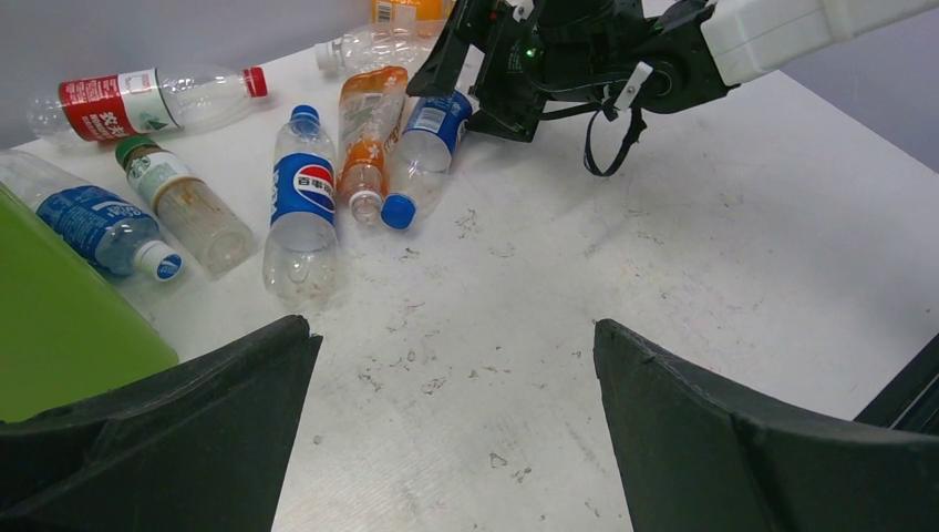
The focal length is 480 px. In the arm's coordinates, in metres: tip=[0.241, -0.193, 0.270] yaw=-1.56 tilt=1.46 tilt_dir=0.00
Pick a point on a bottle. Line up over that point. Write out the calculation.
Bottle: pixel (102, 226)
Where the gripper would land: (438, 476)
Offset right in the picture ≈ -0.291 m
Offset up in the picture ≈ 0.176 m
Picture right, in the arm's axes = (cos(yaw), sin(yaw)) = (cos(-1.56), sin(-1.56)) = (0.011, -1.000)
Picture up, in the arm's axes = (-sin(yaw), cos(yaw)) = (1.000, 0.011)
Move = offset right · picture right + offset up · picture up = -0.291 · (0.011, -1.000) + 0.176 · (1.000, 0.011) = (0.173, 0.293) m
Target = tip + move = (0.241, -0.193) + (0.173, 0.293) = (0.414, 0.100) m
Length of the move = √(0.173² + 0.293²) = 0.340 m
Lined up before the move (within 0.02 m)? 0.340 ≥ 0.02, so no
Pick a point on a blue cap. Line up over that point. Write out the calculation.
Blue cap: pixel (399, 210)
Where the gripper would land: (438, 476)
Offset right in the picture ≈ -0.048 m
Offset up in the picture ≈ 0.225 m
Picture right, in the arm's axes = (cos(yaw), sin(yaw)) = (cos(-1.56), sin(-1.56)) = (0.011, -1.000)
Picture up, in the arm's axes = (-sin(yaw), cos(yaw)) = (1.000, 0.011)
Move = offset right · picture right + offset up · picture up = -0.048 · (0.011, -1.000) + 0.225 · (1.000, 0.011) = (0.224, 0.050) m
Target = tip + move = (0.241, -0.193) + (0.224, 0.050) = (0.465, -0.143) m
Length of the move = √(0.224² + 0.050²) = 0.230 m
Lined up before the move (within 0.02 m)? 0.230 ≥ 0.02, so no
